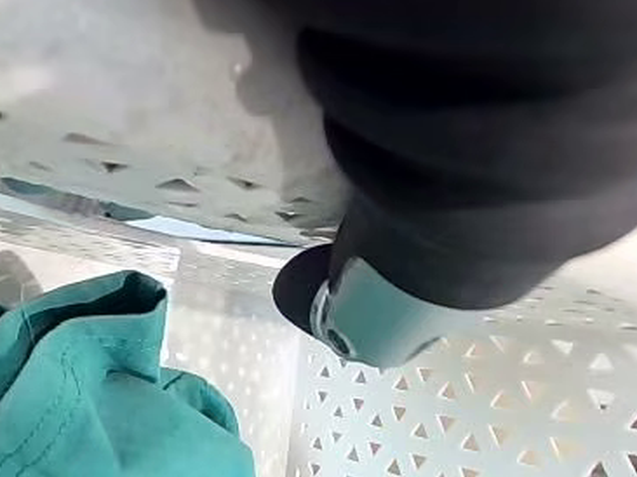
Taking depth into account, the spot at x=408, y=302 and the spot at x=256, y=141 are 3.6 cm apart.
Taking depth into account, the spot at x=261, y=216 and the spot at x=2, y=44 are 5.2 cm apart.
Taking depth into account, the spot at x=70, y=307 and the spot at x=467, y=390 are 13.7 cm apart.
